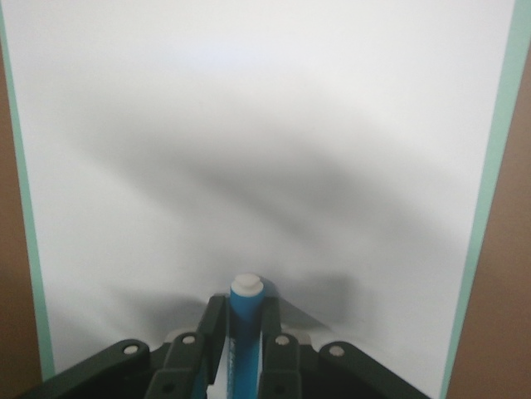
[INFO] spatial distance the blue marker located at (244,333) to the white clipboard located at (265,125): 9 cm
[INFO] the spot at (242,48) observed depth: 14 cm
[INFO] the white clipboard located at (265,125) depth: 14 cm
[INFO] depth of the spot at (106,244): 16 cm
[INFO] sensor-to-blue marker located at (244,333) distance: 15 cm
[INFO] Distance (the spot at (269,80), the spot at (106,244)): 11 cm
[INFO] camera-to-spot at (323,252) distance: 15 cm
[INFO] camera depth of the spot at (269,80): 14 cm
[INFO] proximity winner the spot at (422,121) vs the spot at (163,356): the spot at (163,356)
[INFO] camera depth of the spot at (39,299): 17 cm
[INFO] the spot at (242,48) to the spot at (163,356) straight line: 13 cm
